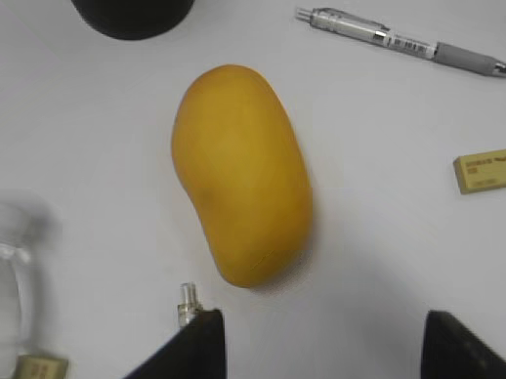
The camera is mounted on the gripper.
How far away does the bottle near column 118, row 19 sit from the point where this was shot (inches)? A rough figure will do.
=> 11 inches.
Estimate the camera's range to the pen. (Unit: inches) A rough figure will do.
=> 12 inches.
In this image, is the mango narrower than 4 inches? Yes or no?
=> Yes.
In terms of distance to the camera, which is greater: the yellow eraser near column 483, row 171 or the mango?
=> The yellow eraser.
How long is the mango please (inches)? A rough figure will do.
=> 4 inches.
